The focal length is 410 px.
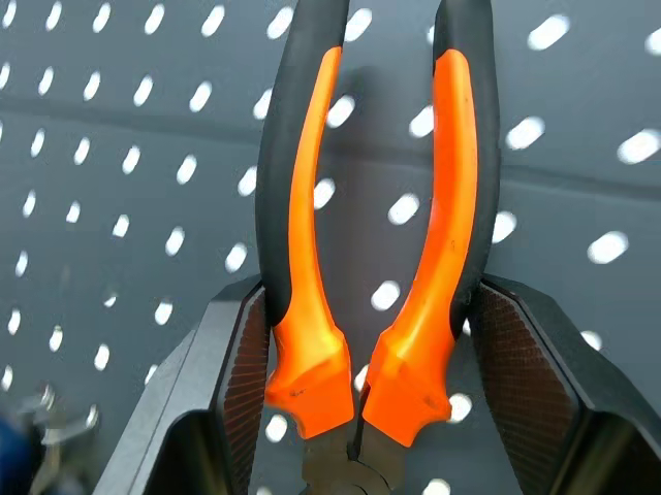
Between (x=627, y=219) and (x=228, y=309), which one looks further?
(x=627, y=219)

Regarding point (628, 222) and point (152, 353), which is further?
point (152, 353)

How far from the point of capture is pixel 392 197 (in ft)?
0.387

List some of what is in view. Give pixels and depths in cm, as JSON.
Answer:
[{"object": "pliers", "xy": [449, 193], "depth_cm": 8.5}]

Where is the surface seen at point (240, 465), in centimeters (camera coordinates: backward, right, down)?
(-6.8, -1.4, 3.7)

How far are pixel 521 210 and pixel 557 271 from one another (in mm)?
18

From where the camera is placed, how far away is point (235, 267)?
5.17 inches

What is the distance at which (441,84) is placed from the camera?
0.087 meters

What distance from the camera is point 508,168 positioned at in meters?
0.109

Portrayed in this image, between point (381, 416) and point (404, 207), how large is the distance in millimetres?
57

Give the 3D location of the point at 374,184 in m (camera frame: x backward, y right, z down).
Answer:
(-0.119, 0.015, -0.018)

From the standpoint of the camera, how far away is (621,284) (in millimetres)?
102

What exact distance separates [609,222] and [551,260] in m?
0.017

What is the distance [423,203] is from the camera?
0.115 metres

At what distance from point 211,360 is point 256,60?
0.334 feet

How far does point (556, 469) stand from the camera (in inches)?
2.49

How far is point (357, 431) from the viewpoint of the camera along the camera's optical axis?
9.0 centimetres
